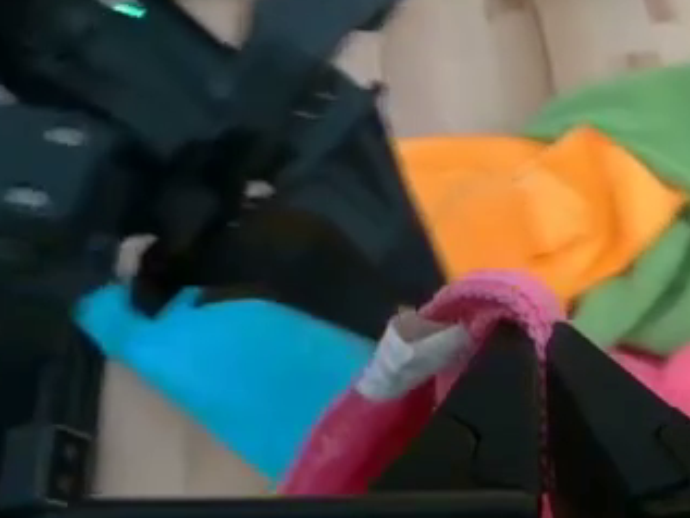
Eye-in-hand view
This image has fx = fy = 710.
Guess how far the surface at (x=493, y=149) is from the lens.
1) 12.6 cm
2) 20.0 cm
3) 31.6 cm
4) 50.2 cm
4

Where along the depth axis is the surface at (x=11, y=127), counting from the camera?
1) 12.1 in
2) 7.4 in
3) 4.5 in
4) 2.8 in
2

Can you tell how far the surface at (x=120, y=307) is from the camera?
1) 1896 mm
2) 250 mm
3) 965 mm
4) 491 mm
4

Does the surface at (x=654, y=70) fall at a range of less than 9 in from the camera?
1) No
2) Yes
1

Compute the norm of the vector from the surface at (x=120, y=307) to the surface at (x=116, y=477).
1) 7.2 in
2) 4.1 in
2

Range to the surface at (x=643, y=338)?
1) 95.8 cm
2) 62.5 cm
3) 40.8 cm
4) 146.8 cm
3

